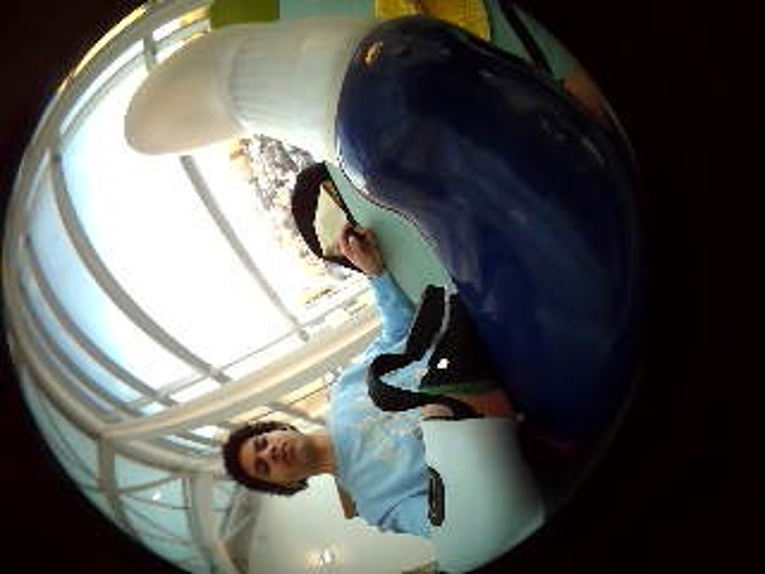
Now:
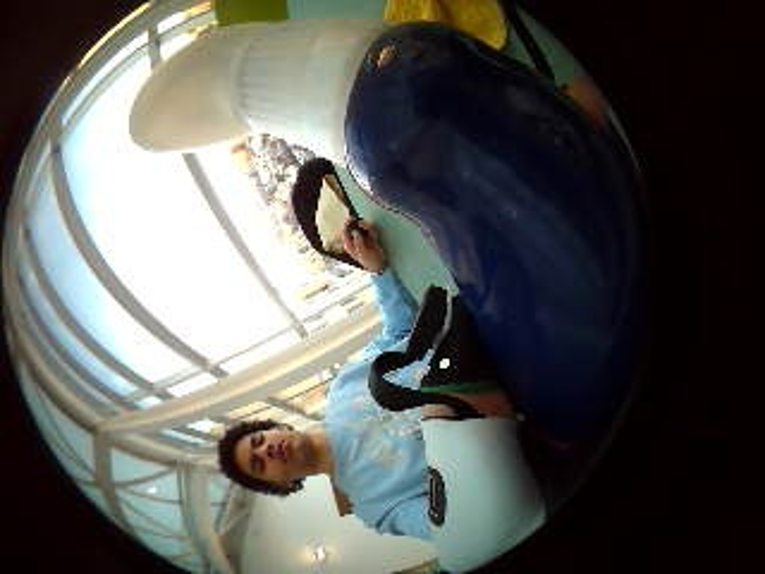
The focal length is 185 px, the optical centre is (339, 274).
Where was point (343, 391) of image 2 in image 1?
[344, 392]
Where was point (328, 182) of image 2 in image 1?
[326, 189]
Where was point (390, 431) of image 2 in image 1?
[391, 431]
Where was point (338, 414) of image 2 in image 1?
[340, 416]
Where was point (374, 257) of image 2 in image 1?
[371, 260]
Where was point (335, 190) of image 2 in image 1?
[333, 196]
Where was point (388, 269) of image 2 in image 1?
[386, 271]
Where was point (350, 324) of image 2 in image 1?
[350, 327]
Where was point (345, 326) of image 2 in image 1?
[345, 330]
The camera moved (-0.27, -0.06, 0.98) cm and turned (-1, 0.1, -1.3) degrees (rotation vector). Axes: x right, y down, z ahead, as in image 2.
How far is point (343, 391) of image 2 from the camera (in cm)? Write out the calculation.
In image 1: (344, 392)
Lens distortion: too large to triangulate
Estimated depth ≈ 49.8 cm
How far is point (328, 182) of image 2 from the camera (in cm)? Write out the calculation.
In image 1: (326, 189)
Lens distortion: small
Without the rotation = (326, 189) rotated by (1, -0.1, 1.3) degrees = (328, 185)
Disparity in y = 185 - 182 = 3 px, too small to triangulate
Estimated depth ≈ 65.2 cm
